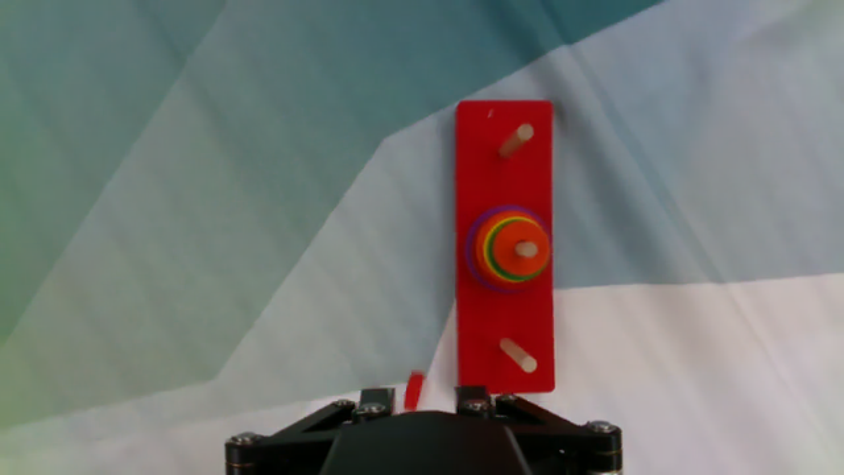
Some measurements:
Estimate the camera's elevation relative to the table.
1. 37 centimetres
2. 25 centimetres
1. 37 centimetres
